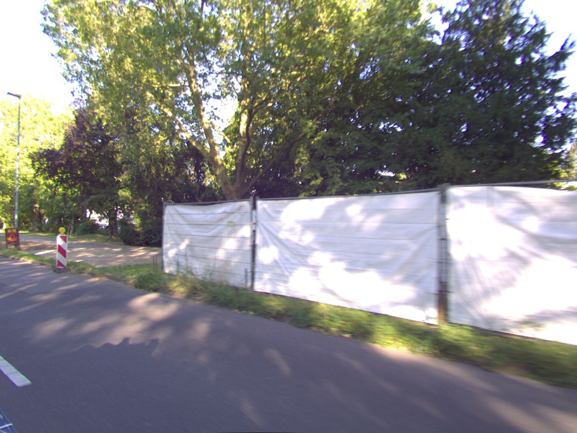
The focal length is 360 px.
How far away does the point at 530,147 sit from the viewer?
12.2 m

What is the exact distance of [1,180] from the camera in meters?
43.1

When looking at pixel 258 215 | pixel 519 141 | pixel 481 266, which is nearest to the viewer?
pixel 481 266

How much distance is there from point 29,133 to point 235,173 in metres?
38.3

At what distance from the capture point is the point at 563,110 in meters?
14.0

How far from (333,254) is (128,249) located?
1338cm

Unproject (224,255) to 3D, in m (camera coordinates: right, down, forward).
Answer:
(-1.38, 0.82, 7.71)

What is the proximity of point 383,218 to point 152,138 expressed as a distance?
22882mm

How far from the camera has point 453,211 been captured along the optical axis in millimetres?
4872

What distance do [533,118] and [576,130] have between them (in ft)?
8.57

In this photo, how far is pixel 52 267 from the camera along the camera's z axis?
10.6 m

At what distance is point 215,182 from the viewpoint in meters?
25.9

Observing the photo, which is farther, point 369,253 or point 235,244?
point 235,244

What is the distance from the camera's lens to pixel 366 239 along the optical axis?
5685mm

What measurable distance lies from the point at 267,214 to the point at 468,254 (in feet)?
11.5

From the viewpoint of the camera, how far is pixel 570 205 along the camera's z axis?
4193 mm

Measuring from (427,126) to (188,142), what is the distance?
1728 cm

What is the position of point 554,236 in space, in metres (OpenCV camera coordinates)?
(2.99, 0.22, 4.30)

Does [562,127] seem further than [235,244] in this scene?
Yes

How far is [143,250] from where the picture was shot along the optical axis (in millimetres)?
16385

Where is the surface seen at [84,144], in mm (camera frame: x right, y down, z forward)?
(-18003, -6196, 30460)

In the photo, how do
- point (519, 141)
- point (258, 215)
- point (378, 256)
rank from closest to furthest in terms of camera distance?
point (378, 256), point (258, 215), point (519, 141)

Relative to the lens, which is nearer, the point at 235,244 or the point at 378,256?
the point at 378,256
